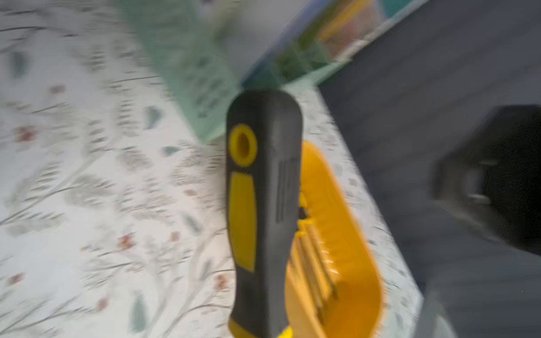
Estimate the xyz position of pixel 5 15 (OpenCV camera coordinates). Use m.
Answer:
(-0.227, -0.122, 0.250)

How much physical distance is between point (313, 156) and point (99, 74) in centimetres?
26.3

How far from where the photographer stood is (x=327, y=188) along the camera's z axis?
1.368 feet

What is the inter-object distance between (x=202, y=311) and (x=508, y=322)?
0.662m

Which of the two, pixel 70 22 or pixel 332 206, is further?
pixel 332 206

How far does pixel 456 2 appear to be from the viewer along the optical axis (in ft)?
1.678

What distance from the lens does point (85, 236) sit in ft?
0.759

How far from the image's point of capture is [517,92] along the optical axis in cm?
50.3

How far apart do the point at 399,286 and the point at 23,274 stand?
1.901 ft

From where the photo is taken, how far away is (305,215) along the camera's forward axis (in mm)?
428

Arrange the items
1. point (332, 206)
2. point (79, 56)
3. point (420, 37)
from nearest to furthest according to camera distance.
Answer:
point (79, 56)
point (332, 206)
point (420, 37)

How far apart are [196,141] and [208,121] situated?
0.031m

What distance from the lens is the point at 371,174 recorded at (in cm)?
66.7

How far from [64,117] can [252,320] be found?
26.2 centimetres

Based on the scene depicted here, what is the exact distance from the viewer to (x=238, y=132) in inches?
2.66

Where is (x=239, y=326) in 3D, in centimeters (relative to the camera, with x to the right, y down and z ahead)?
(-0.9, 4.1, 7.9)

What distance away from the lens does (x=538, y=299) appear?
0.572 metres

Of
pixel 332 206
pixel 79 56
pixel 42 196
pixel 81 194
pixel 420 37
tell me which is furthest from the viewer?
pixel 420 37

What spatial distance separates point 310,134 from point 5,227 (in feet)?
1.410

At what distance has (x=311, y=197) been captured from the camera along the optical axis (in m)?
0.432

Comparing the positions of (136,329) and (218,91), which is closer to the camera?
(136,329)

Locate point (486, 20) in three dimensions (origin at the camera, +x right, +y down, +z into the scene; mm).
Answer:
(335, -215, 498)

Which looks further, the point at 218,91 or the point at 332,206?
the point at 332,206
